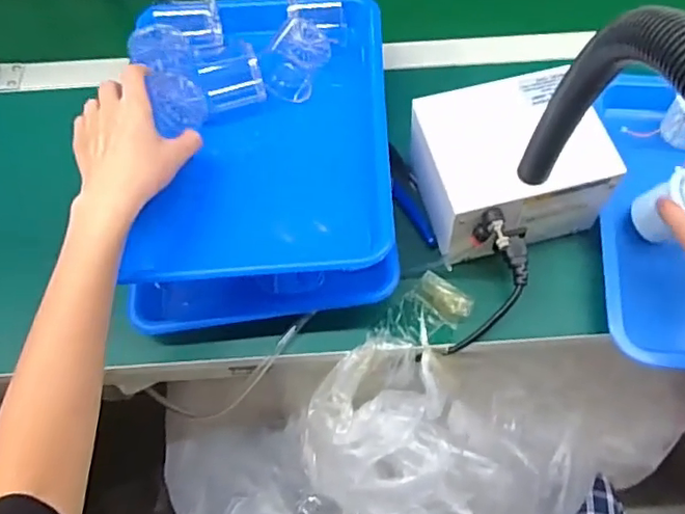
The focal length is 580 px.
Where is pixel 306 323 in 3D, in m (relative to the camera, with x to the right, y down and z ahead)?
(-0.033, 0.063, 0.545)

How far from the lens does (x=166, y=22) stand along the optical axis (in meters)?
0.586

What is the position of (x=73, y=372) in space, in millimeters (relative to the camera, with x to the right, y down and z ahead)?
(-183, 79, 407)

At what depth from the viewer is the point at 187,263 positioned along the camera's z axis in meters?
0.515

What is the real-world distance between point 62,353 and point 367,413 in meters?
0.264

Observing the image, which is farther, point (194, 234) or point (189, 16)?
point (189, 16)

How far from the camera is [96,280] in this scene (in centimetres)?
42.9

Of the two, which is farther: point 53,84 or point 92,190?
point 53,84

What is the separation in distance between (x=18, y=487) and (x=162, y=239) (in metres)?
0.215

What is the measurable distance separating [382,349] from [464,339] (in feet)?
0.254

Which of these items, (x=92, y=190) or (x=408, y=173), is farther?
(x=408, y=173)

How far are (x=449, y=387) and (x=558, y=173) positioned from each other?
233 millimetres

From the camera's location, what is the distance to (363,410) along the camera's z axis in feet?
1.782

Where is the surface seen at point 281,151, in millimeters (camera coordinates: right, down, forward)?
(-57, -102, 572)

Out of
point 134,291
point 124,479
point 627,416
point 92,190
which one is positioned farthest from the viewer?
point 124,479

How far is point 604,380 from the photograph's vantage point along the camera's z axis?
67.2cm

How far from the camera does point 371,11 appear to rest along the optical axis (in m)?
0.615

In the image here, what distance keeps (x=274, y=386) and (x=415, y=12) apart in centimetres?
85.4

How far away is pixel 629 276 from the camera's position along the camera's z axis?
558 mm

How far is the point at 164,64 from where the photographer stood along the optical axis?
1.869 feet

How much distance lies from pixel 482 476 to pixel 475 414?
10.5cm

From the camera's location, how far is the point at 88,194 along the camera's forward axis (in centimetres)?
45.0

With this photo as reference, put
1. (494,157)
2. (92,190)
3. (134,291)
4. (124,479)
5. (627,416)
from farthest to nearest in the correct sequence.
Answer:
(124,479)
(627,416)
(134,291)
(494,157)
(92,190)
